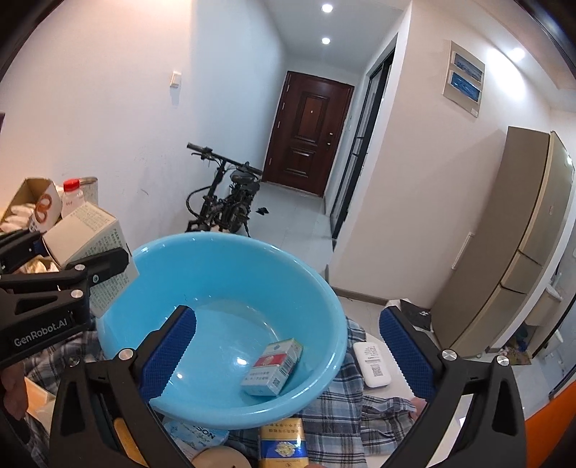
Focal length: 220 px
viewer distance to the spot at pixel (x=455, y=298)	1.29 metres
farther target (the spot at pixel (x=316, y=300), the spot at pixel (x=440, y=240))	the spot at pixel (x=440, y=240)
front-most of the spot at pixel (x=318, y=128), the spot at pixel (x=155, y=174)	the spot at pixel (x=155, y=174)
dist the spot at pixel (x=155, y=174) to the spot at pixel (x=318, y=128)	3.06 metres
